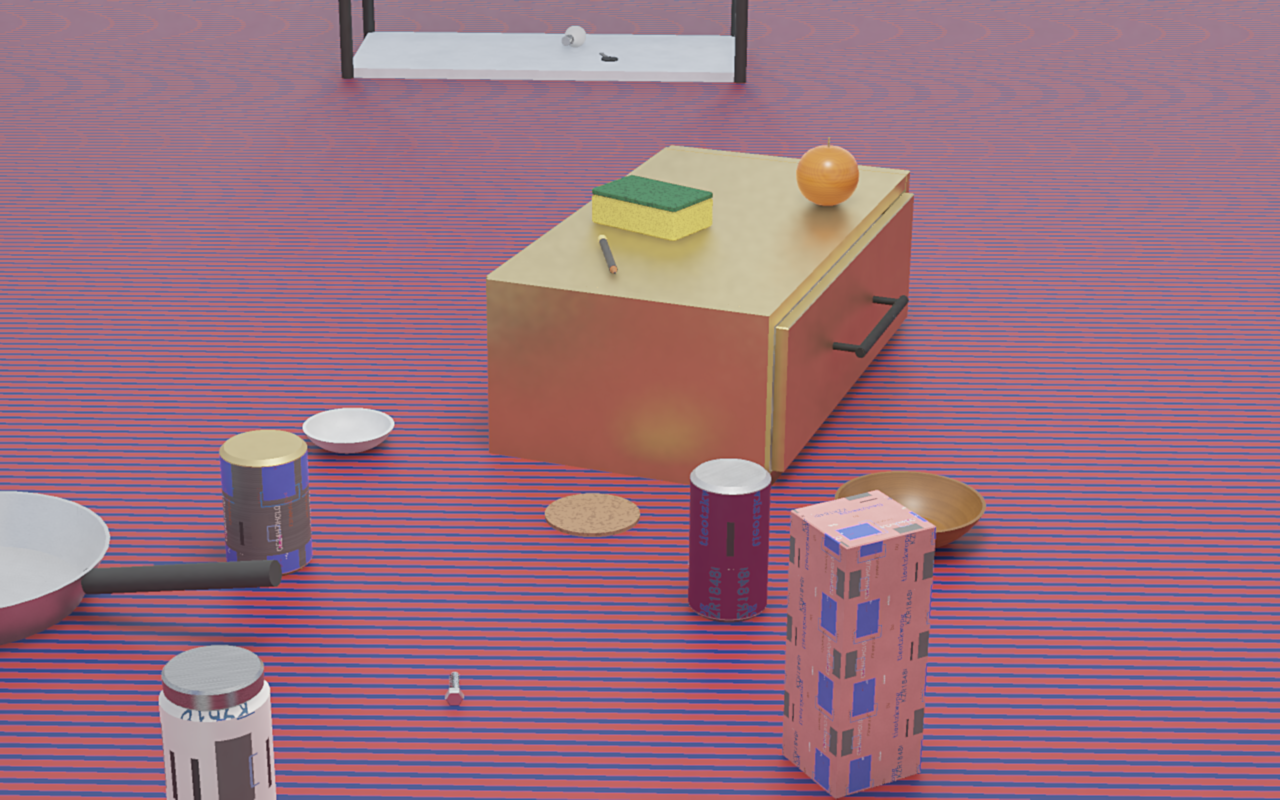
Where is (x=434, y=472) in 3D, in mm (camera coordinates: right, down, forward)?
(-195, 69, 2127)

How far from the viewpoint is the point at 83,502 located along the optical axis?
2.057 metres

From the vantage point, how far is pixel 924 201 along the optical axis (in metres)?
2.972

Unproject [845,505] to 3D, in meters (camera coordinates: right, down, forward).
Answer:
(0.146, 0.075, 1.584)

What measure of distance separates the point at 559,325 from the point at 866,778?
25.37 inches

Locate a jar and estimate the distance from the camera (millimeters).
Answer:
(217, 726), 1445 millimeters

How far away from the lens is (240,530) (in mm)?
1899

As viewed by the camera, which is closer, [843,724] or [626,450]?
[843,724]

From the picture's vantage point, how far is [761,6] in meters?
4.127

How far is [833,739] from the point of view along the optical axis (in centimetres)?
158.1

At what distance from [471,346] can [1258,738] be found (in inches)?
41.46

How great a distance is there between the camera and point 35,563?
1929 mm

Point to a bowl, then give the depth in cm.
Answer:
[348,429], 221.0 cm

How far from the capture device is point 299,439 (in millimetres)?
1916

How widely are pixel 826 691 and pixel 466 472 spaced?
640 millimetres

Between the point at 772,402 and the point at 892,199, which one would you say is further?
the point at 892,199

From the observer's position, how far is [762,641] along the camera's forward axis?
181.5cm

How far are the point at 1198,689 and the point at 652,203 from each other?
761 millimetres

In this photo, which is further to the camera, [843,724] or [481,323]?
[481,323]
